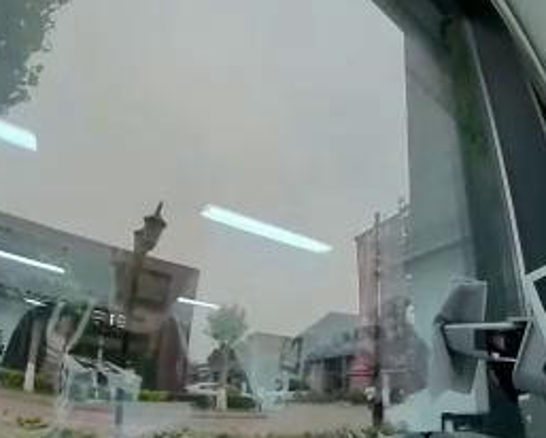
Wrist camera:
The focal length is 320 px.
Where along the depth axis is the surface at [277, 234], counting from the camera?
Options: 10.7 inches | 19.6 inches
19.6 inches
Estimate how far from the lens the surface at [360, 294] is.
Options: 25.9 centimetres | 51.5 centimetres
51.5 centimetres
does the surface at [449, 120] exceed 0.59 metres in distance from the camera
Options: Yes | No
Yes
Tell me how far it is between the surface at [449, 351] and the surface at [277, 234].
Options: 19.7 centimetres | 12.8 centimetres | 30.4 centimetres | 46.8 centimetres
30.4 centimetres
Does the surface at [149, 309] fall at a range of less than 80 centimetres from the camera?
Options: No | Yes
Yes
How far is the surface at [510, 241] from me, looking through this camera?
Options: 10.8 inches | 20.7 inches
20.7 inches
